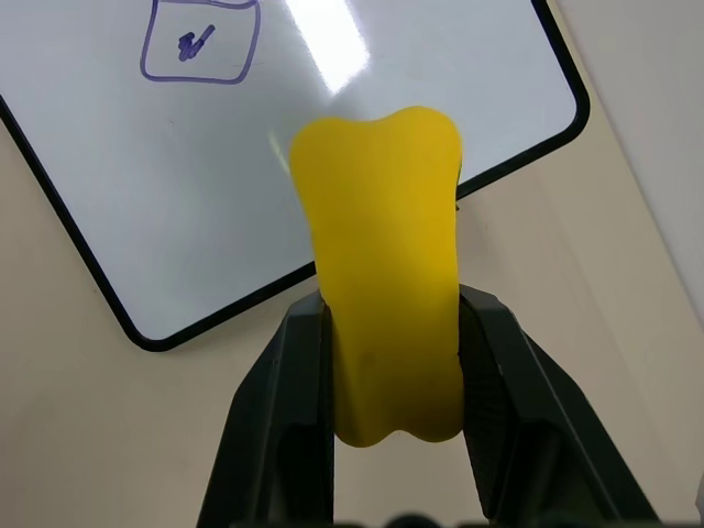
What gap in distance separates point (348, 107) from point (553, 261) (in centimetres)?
11.5

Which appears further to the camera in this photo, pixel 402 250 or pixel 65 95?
pixel 65 95

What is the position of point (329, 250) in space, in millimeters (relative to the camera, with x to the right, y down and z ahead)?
(-3, -3, 82)

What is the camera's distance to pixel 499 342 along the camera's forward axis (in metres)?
0.071

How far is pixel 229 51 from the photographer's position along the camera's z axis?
0.160m

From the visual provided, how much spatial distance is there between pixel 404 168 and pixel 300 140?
0.021 m

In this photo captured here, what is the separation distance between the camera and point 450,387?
8.0cm

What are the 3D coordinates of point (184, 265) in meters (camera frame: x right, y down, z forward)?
(-0.065, 0.001, 0.173)

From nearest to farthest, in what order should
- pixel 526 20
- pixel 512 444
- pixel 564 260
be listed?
1. pixel 512 444
2. pixel 526 20
3. pixel 564 260

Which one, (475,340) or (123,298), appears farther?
(123,298)

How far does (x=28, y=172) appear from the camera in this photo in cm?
16.6

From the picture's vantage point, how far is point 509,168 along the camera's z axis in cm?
16.1

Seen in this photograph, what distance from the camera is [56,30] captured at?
158 mm

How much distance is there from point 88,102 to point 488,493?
181mm

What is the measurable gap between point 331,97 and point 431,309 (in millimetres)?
110

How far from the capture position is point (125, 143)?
0.165 meters

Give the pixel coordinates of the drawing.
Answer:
(199, 43)

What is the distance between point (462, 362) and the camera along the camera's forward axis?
3.21 inches

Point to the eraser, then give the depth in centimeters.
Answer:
[384, 274], 8.1 centimeters
